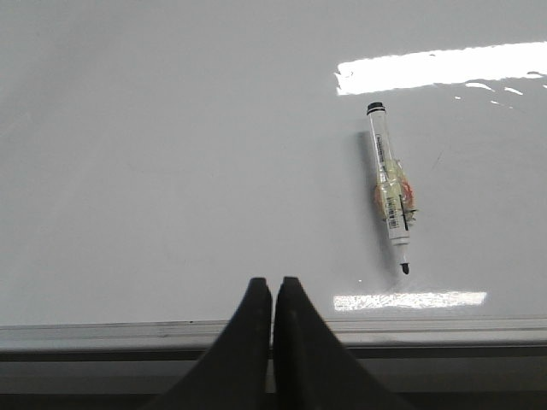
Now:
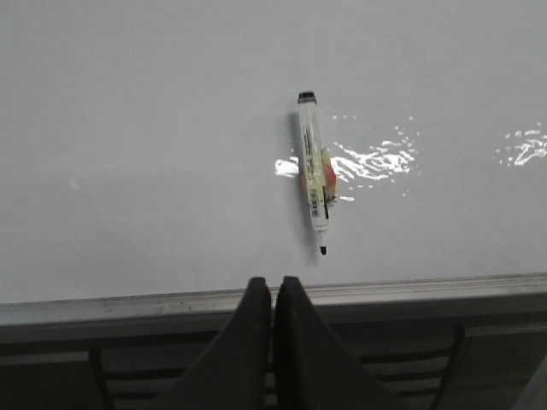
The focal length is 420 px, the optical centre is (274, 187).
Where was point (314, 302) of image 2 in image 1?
[399, 337]
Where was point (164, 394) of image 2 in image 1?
on the gripper
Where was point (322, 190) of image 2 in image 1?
[399, 199]
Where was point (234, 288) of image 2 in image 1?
hidden
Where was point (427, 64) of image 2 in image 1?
[499, 85]
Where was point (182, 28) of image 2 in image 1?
[256, 66]
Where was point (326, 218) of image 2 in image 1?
[406, 230]
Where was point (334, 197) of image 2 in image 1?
[413, 211]
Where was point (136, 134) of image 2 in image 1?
[208, 155]
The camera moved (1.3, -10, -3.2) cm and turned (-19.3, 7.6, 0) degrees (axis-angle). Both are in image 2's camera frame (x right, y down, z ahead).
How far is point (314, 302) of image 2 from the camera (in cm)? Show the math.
Same point in image 1: (399, 337)
Lens distortion: small
Without the rotation = (399, 337) rotated by (19.3, -7.6, 0) degrees = (335, 187)
Disparity in y = 187 - 302 = -115 px
Pixels from centre = 187 - 187 = 0 px
Depth = (focal length * move down - pixels from centre * move ahead) / disparity = (420 * (-10) - 0 * (-3.2)) / (-115) = (-4200 - 0) / (-115) = -4200 / (-115) = 36.5 cm
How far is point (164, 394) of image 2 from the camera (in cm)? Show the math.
Same point in image 1: it moves with the camera, so can't triangulate
Estimated depth ~ 6.3 cm
